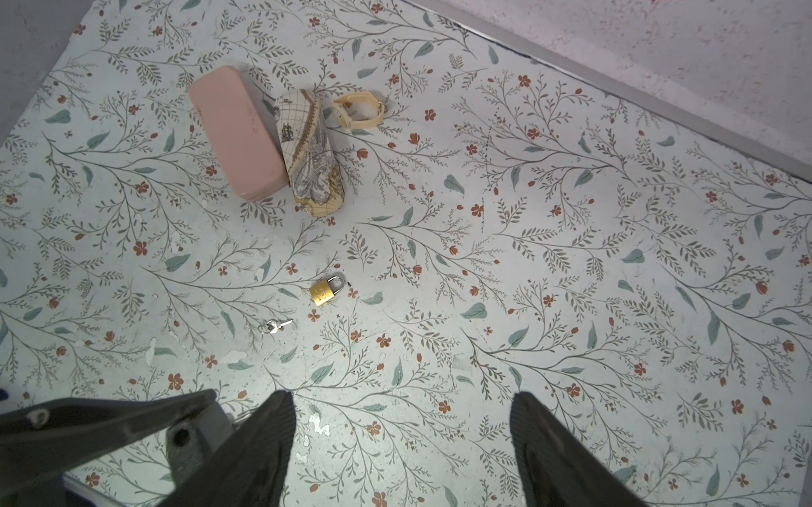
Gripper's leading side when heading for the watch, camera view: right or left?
left
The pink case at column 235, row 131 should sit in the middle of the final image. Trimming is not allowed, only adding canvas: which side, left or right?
left
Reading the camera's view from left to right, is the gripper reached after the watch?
yes
